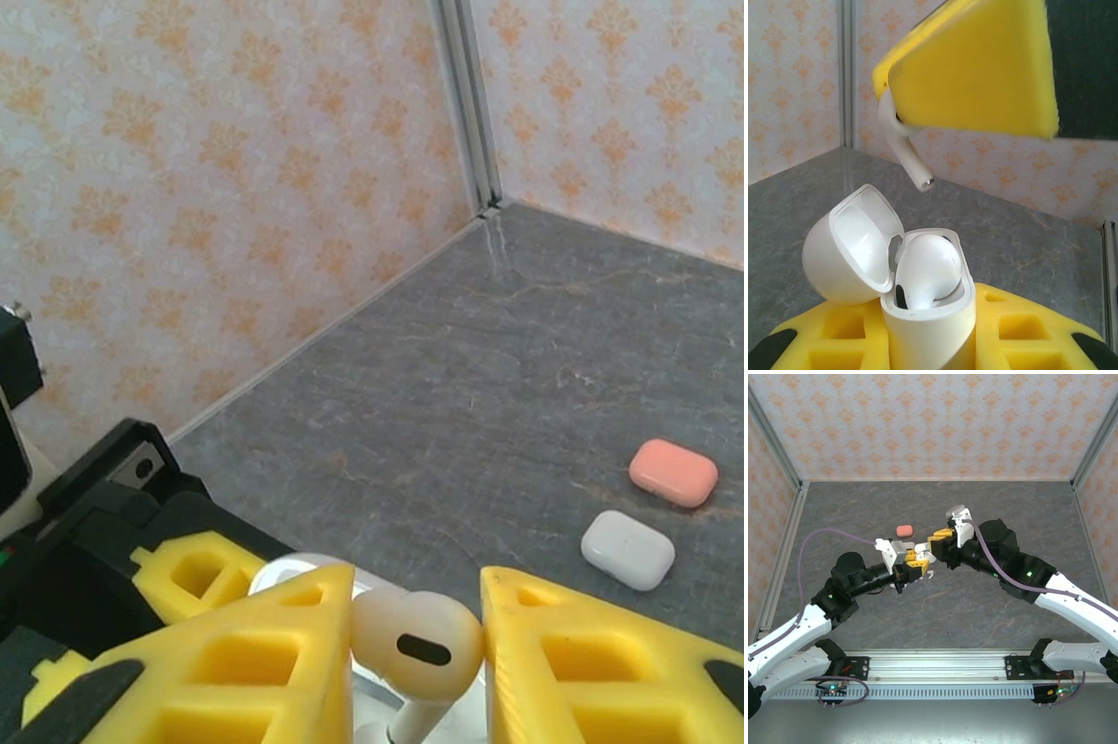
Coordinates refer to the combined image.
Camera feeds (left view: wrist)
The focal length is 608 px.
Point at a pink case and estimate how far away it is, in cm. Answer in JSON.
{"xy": [674, 472], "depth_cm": 45.5}
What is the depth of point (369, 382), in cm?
64.5
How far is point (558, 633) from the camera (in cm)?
7.0
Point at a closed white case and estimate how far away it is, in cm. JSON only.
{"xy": [628, 550], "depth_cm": 42.0}
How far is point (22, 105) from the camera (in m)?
0.52
